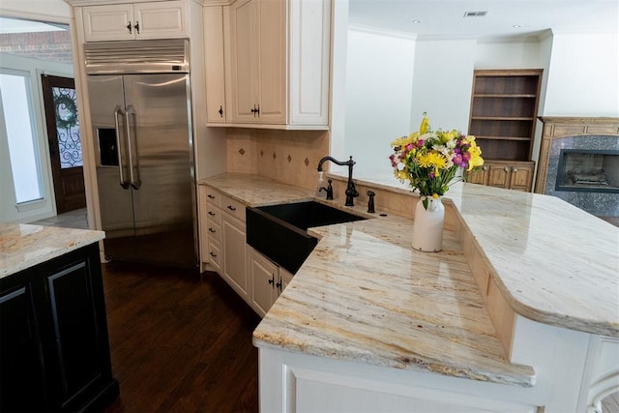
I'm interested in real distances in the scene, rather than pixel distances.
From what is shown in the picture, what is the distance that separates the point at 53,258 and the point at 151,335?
1.16 metres

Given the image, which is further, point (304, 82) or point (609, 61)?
point (609, 61)

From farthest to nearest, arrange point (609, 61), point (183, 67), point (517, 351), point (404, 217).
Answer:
point (609, 61)
point (183, 67)
point (404, 217)
point (517, 351)

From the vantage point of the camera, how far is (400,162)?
5.33 feet

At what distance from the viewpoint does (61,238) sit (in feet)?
5.71

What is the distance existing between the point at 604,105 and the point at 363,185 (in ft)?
16.4

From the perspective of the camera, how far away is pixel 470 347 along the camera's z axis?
98cm

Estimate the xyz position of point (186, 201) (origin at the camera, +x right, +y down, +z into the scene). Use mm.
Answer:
(-1173, -46, 3566)

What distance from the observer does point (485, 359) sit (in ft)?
3.05

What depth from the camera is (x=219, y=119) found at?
3602 millimetres

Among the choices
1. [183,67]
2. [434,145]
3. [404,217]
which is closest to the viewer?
[434,145]

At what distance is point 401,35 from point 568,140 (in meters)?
2.89

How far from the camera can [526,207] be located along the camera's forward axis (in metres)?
1.69

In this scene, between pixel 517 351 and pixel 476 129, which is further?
pixel 476 129

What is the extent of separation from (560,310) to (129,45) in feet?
12.2

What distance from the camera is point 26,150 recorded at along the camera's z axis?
213 inches

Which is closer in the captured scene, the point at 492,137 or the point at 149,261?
the point at 149,261

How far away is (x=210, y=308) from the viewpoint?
2.97 m

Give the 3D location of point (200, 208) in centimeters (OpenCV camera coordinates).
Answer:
(-105, 2, 361)

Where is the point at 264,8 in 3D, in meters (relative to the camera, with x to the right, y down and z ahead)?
(-0.34, -1.50, 2.85)

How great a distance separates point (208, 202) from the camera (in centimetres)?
357

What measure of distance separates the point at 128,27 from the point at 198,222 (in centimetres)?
186

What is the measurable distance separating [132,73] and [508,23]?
463cm
